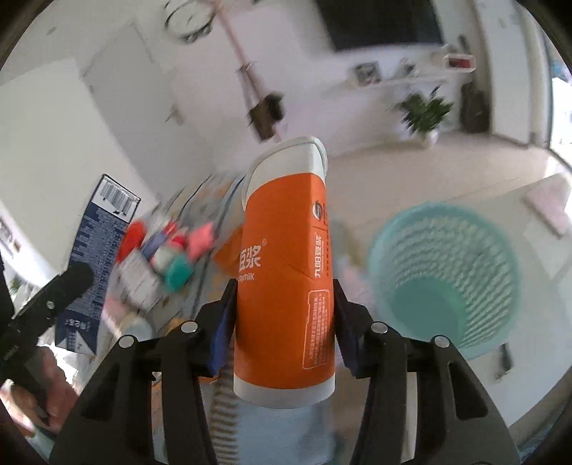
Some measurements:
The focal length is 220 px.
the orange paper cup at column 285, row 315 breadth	4.5 centimeters.
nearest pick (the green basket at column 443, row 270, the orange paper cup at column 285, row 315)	The orange paper cup.
